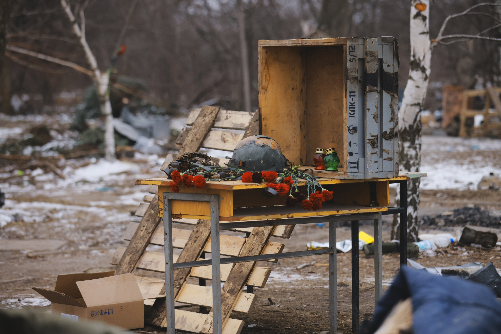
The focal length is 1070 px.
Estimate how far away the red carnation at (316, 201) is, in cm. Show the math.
Edge pixels: (312, 192), (319, 209)
Physical size ≈ 11.3 cm
Size in pixels = √((319 − 312)² + (209 − 192)²) = 18 px
Depth = focal length × physical size ÷ size in pixels = 1070 × 11.3 ÷ 18 = 671.7 cm
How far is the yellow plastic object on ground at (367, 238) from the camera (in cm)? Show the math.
Edge pixels: (358, 232), (373, 242)
Physical size ≈ 22.8 cm
Size in pixels = √((373 − 358)² + (242 − 232)²) = 18 px
Depth = focal length × physical size ÷ size in pixels = 1070 × 22.8 ÷ 18 = 1355.3 cm
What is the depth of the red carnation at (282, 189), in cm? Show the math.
Edge pixels: (275, 188), (290, 188)
Physical size ≈ 9.2 cm
Size in pixels = 290 − 275 = 15 px
Depth = focal length × physical size ÷ size in pixels = 1070 × 9.2 ÷ 15 = 656.3 cm
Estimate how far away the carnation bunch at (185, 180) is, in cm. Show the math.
Edge pixels: (170, 175), (205, 183)
Physical size ≈ 22.6 cm
Size in pixels = √((205 − 170)² + (183 − 175)²) = 36 px
Depth = focal length × physical size ÷ size in pixels = 1070 × 22.6 ÷ 36 = 671.7 cm
